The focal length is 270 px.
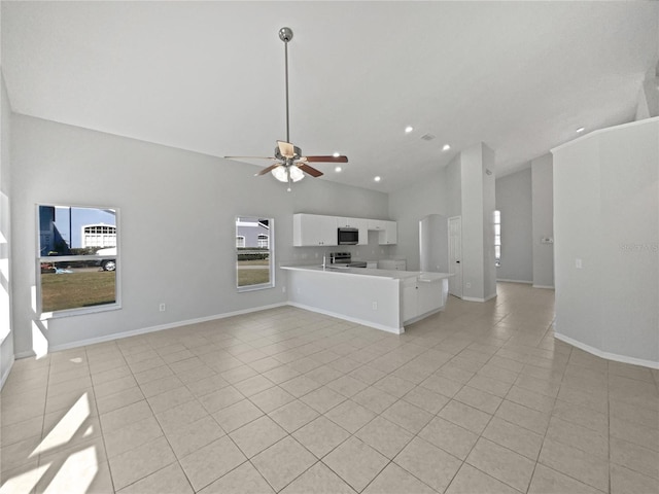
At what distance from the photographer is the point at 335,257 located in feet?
22.7

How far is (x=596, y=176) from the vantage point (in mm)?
3160

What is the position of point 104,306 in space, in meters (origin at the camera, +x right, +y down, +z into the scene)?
(-3.24, 0.85, 3.85)

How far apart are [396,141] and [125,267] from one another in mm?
5116

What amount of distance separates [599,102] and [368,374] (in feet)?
19.9

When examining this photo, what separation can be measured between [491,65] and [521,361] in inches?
143

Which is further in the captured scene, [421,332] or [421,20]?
[421,332]

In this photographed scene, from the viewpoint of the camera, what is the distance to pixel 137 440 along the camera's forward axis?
1.89 m

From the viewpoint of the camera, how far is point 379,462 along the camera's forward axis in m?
1.66

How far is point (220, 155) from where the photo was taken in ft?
16.0

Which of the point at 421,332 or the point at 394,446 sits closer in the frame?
the point at 394,446

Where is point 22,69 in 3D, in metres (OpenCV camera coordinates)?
(-3.01, -1.74, 2.62)

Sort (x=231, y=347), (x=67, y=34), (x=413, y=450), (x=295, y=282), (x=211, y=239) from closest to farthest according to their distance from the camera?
(x=413, y=450) → (x=67, y=34) → (x=231, y=347) → (x=211, y=239) → (x=295, y=282)

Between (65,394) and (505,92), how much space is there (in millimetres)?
6501

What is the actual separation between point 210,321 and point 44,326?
2059mm

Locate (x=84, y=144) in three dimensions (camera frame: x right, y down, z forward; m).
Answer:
(-3.35, -1.40, 3.66)

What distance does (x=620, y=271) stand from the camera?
3021 millimetres

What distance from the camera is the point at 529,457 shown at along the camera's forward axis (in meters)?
1.69

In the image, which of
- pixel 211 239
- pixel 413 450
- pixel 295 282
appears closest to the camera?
pixel 413 450

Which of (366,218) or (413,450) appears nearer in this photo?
(413,450)

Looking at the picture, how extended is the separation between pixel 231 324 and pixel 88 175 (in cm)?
299

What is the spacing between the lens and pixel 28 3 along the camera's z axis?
6.68ft

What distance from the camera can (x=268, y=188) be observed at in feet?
18.5
